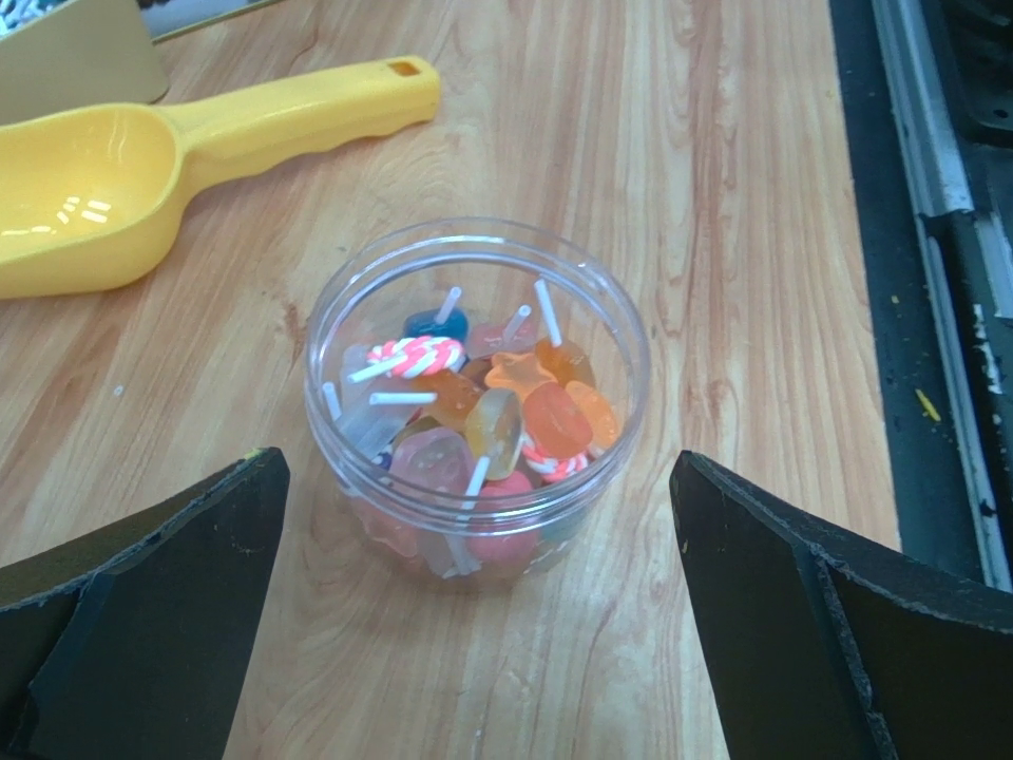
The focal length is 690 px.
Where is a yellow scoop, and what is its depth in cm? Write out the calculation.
Position in the image: (24, 209)
Endpoints: (103, 106), (132, 281)
Apparent span = sqrt((132 - 103)**2 + (281 - 106)**2) = 177 px
Physical span ~ 6.1 cm
Distance = focal length * physical span / apparent span = 690 * 6.1 / 177 = 23.8 cm
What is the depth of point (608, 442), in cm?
18.4
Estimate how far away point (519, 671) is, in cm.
18.4
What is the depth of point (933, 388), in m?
0.261
